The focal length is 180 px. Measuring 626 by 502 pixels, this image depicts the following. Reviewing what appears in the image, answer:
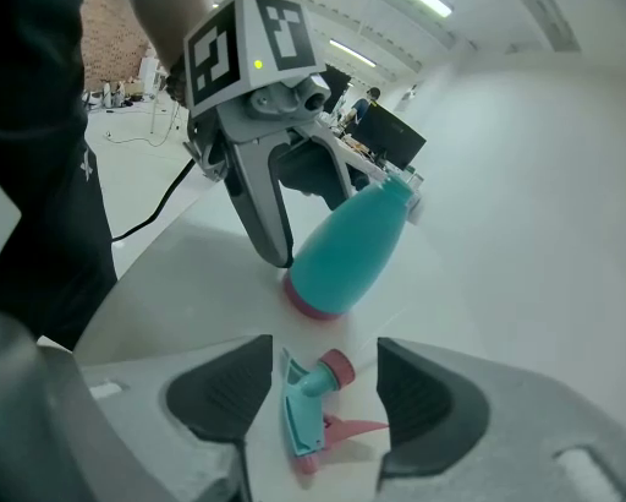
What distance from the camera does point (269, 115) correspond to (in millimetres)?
113

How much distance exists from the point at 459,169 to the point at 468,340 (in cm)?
157.0

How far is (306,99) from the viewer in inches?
4.67

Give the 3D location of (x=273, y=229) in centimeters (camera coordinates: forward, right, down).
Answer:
(12.6, -2.8, -1.5)

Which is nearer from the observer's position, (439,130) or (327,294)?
(327,294)

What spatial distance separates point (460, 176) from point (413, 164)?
765mm

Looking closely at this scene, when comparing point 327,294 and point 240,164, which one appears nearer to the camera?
point 240,164

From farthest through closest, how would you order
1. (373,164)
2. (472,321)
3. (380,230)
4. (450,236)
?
(373,164) → (450,236) → (472,321) → (380,230)

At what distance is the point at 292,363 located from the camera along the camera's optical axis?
137 mm

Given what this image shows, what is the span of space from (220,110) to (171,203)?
1570mm

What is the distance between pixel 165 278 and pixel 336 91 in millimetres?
1688

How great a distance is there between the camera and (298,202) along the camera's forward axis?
32.6cm

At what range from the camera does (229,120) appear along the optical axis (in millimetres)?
99

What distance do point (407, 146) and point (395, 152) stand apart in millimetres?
124

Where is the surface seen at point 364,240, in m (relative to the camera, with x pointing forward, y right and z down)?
(0.137, 0.040, -0.008)

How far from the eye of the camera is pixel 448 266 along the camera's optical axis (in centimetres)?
112.6

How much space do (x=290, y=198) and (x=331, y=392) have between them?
0.29 metres

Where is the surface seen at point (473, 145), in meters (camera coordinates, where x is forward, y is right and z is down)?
(1.095, 1.350, -0.885)

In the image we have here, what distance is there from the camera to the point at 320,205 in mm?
360

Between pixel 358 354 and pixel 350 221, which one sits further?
pixel 358 354

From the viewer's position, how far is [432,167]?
1.55 metres

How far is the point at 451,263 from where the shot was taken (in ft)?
3.62

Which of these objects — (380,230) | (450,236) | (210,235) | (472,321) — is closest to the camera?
(380,230)
